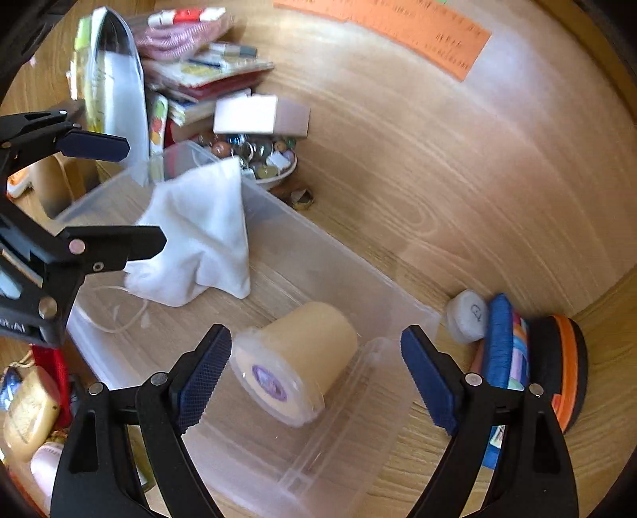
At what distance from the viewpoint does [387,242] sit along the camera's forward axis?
290mm

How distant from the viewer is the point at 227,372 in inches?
6.48

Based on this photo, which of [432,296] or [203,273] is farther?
[432,296]

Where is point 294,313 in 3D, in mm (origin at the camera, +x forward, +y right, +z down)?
(152, -13, 30)

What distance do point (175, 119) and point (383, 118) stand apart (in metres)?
0.200

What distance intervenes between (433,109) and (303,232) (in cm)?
16.5

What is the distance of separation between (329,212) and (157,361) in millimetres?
244

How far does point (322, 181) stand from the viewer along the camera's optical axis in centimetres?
27.7

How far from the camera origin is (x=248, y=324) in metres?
0.191

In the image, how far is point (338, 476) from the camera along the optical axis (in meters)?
0.141

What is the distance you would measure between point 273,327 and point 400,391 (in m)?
0.149

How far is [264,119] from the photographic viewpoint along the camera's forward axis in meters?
0.180

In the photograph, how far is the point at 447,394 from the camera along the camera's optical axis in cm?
6.3

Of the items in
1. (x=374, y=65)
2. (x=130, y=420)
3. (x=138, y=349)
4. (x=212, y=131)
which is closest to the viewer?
(x=130, y=420)

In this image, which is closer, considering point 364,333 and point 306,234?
point 306,234

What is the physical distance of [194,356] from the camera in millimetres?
78

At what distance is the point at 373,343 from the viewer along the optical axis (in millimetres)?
205

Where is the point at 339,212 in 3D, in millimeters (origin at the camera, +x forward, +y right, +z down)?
(294, 29, -64)

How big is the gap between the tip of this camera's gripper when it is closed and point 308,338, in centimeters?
0.9

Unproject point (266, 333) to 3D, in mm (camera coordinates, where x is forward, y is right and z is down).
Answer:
(125, -25, 36)

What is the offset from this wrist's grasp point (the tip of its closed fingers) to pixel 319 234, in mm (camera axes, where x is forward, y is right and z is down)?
(39, 2, -58)

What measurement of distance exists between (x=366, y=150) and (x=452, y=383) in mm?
228

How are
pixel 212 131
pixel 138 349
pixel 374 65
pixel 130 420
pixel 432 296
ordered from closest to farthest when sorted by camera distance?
1. pixel 130 420
2. pixel 138 349
3. pixel 374 65
4. pixel 212 131
5. pixel 432 296

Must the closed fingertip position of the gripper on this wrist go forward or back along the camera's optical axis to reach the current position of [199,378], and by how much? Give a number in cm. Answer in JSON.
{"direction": "back", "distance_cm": 5.7}

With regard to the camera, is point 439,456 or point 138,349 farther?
point 439,456

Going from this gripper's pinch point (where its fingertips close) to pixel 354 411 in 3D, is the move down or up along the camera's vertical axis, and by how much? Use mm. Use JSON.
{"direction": "down", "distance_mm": 86}
